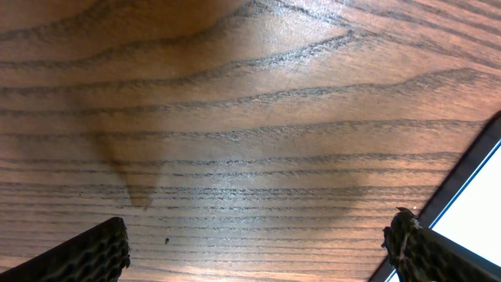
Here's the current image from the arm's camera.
Query: Do we move right or left to line up with the phone?
Result: right
Query: How far forward must the end effector still travel before its fingertips draw level with the phone? Give it in centimetres. Leave out the unit.
Result: 2.5
